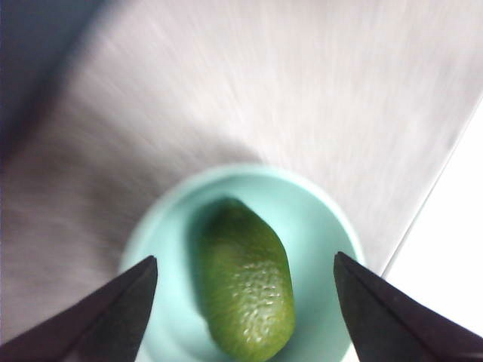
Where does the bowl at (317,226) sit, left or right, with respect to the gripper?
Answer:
Right
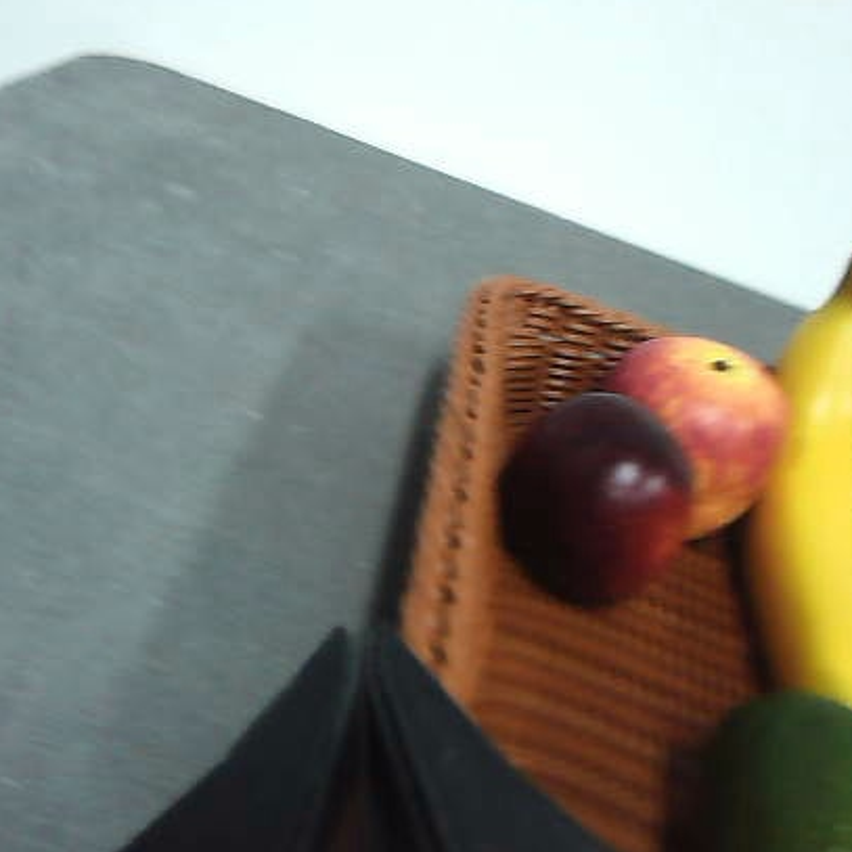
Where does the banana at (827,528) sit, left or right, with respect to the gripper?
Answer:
Right
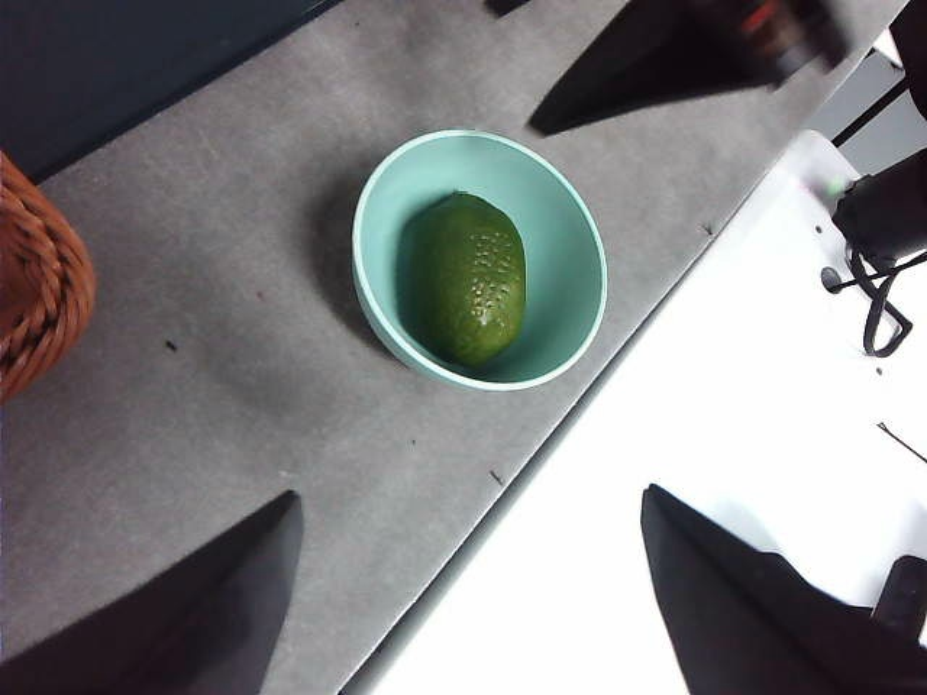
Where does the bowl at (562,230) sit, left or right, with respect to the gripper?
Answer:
Right
